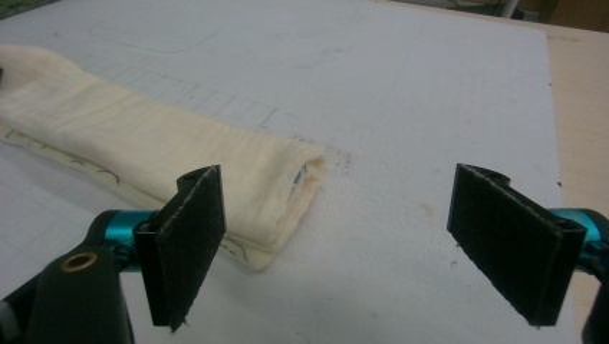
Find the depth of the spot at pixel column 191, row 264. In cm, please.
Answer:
approximately 7.8 cm
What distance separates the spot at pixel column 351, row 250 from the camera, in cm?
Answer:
approximately 16.2 cm
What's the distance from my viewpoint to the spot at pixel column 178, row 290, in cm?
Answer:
approximately 7.1 cm
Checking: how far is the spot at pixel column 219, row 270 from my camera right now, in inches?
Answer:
approximately 6.1 in
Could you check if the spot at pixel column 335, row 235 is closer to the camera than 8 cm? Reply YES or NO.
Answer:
NO
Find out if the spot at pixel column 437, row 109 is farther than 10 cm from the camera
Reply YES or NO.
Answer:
YES
